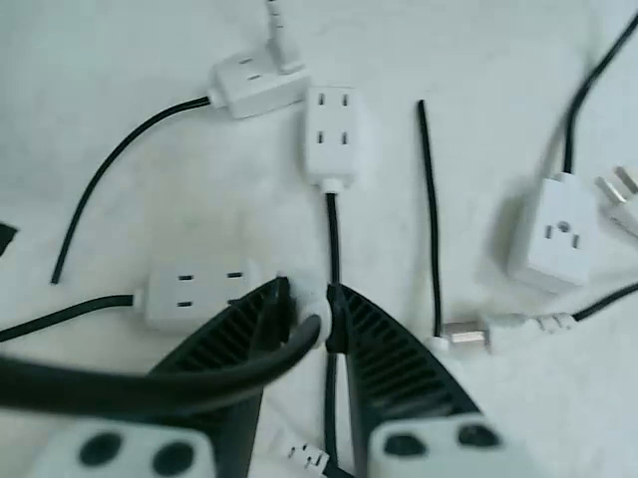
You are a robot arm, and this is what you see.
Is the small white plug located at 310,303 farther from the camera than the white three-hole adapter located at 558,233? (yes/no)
no
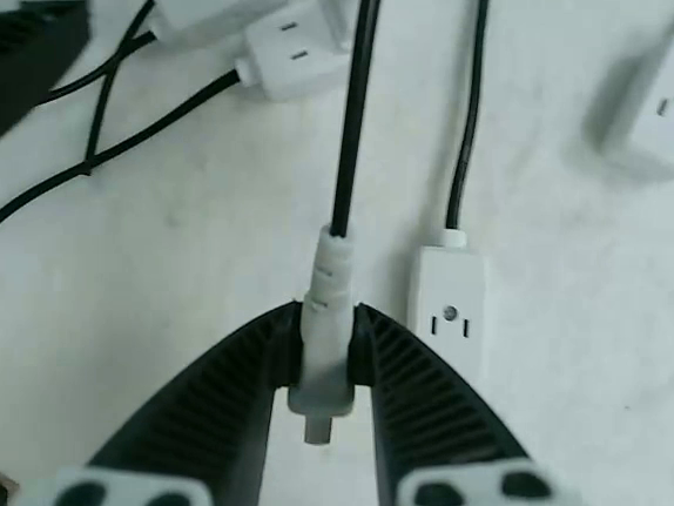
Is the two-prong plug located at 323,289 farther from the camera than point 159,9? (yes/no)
no
